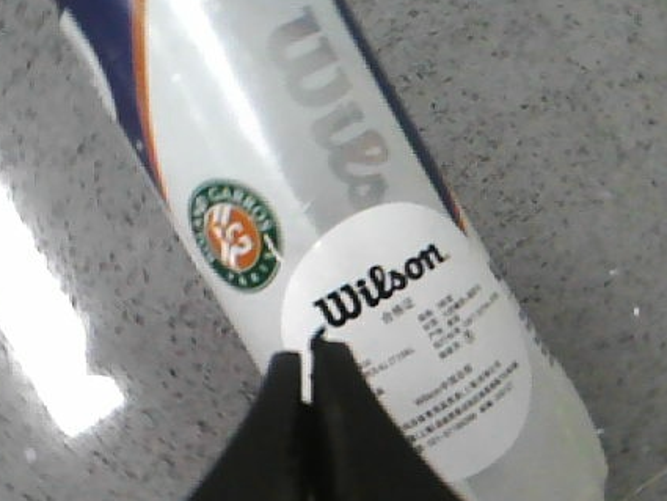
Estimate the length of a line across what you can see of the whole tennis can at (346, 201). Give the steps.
Actual size ≈ 6.4 cm
Endpoints: (209, 281), (427, 154)
Apparent size = sqrt((427 - 209)^2 + (281 - 154)^2) = 252 px
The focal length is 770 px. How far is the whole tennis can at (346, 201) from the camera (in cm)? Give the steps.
Distance from the camera = focal length * actual size / apparent size = 770 * 6.4 / 252 = 19.6 cm
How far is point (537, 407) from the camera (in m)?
0.20
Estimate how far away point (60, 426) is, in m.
0.25
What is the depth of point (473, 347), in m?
0.19
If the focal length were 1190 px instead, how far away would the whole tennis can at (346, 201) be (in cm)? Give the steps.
Distance from the camera = focal length * actual size / apparent size = 1190 * 6.4 / 252 = 30.2 cm
